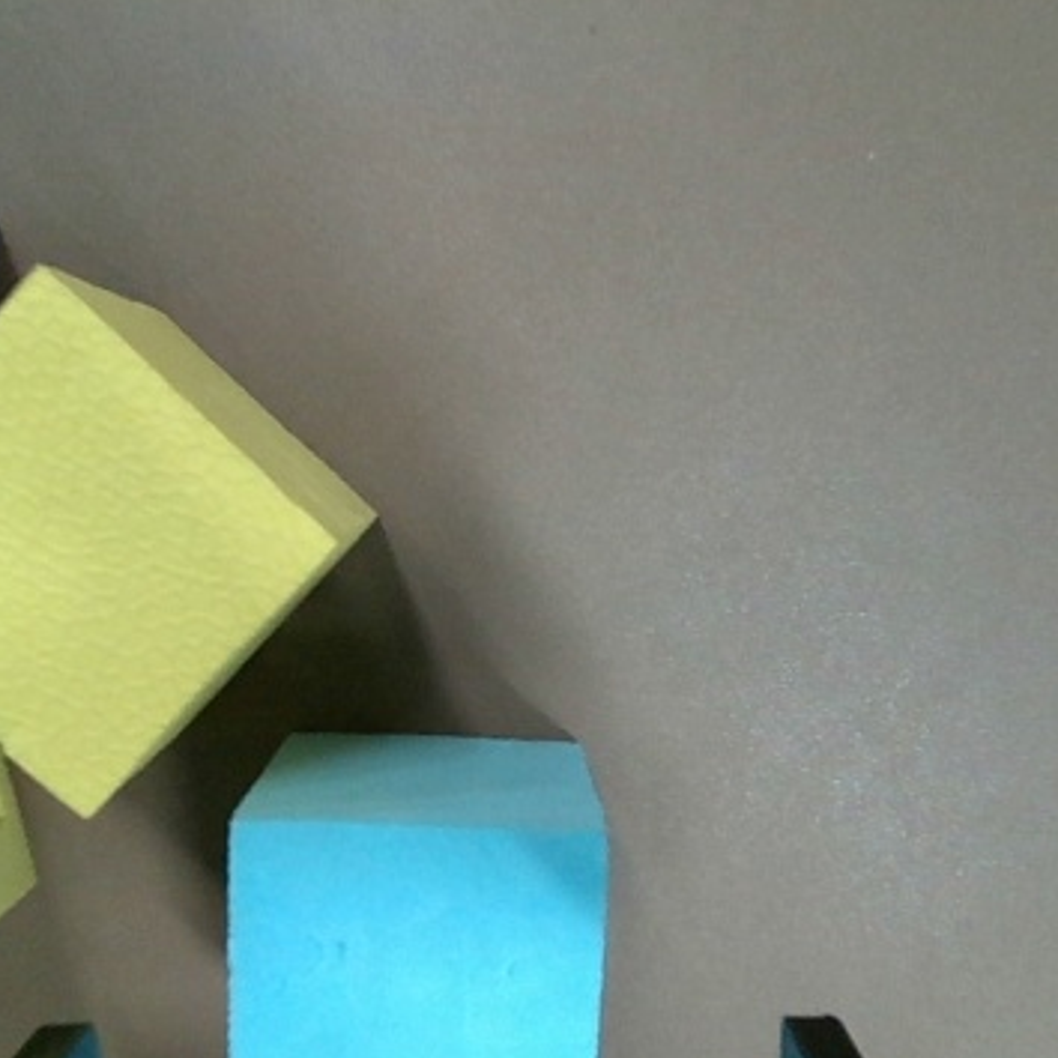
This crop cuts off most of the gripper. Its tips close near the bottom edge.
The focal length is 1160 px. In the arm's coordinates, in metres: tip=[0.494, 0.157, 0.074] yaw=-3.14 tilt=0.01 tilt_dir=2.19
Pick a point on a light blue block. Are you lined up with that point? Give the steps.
Light blue block: pixel (416, 880)
Spot straight below the gripper: (451, 969)
Error right in the image ~ -0.005 m
Error up in the image ~ 0.015 m
Image right, in the arm's axes = (cos(yaw), sin(yaw)) = (cos(-3.14), sin(-3.14)) = (-1.000, -0.002)
Image up, in the arm's axes = (-sin(yaw), cos(yaw)) = (0.002, -1.000)
Move = error right * image right + error up * image up = -0.005 * (-1.000, -0.002) + 0.015 * (0.002, -1.000) = (0.005, -0.015) m
New position = tip + move = (0.494, 0.157) + (0.005, -0.015) = (0.499, 0.142) m
Length of the move = sqrt(0.005**2 + (-0.015)**2) = 0.016 m
Lined up (within 0.02 m)? 0.016 < 0.02, so yes
